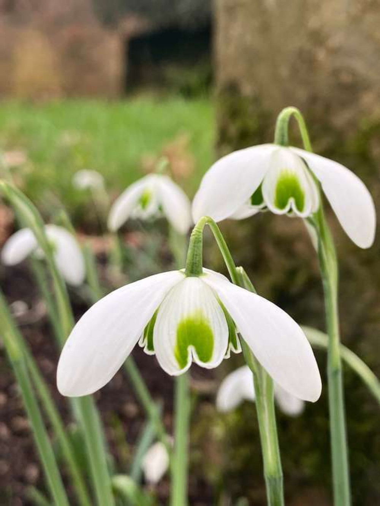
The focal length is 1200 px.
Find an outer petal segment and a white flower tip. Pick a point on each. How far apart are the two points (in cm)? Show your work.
Outer petal segment: pixel (271, 338), depth ~ 18.6 cm
White flower tip: pixel (155, 463), depth ~ 44.0 cm
Offset in the image plane ~ 6.9 cm
Depth offset = 44.0 - 18.6 = 25.4 cm
Straight-line distance = sqrt(offset in the image plane**2 + depth offset**2) = sqrt(6.9**2 + 25.4**2) = 26.3 cm
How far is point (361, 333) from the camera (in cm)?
38.6
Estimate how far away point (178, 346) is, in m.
0.20
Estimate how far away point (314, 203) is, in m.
0.22
